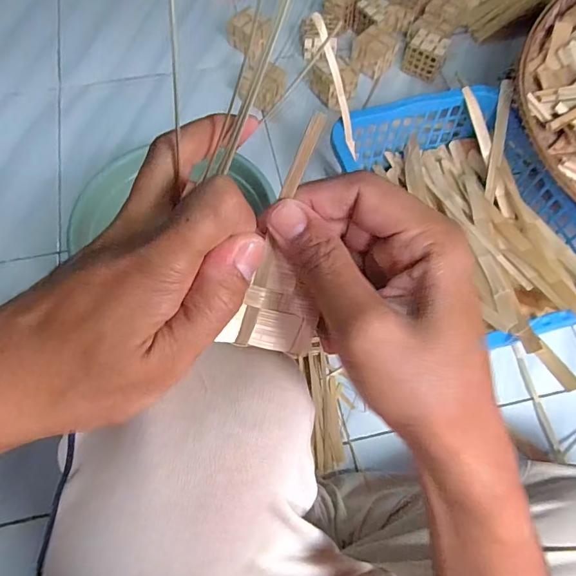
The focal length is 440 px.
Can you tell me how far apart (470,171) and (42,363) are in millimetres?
764

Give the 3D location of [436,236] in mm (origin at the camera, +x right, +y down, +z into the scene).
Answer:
(59, -20, 173)

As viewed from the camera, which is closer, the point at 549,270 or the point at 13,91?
the point at 549,270

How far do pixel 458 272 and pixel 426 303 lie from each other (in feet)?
0.064

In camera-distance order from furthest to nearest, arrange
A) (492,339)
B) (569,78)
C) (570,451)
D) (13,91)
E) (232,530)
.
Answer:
(13,91), (569,78), (570,451), (492,339), (232,530)

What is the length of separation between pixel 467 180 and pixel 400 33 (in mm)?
410

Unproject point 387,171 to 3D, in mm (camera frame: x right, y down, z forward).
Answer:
(176, -206, 772)

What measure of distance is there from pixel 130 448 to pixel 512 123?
29.47 inches

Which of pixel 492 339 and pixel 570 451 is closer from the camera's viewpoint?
pixel 492 339

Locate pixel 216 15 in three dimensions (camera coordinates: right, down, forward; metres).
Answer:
(-0.157, -0.600, 0.962)

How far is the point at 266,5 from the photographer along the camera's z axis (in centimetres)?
98.7

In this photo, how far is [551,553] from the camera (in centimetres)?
45.4

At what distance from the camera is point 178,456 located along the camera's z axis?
0.183 m

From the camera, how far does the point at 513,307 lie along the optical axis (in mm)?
560

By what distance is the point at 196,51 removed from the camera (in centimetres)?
91.2

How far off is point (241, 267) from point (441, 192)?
608 millimetres

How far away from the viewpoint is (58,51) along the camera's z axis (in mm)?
892

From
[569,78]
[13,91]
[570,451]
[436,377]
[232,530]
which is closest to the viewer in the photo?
[436,377]

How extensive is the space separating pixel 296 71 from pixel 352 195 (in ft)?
2.747

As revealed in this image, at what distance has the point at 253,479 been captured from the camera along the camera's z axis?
0.632 feet

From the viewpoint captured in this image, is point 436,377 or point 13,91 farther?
point 13,91

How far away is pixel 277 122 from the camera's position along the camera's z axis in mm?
845

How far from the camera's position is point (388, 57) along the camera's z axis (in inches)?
34.59
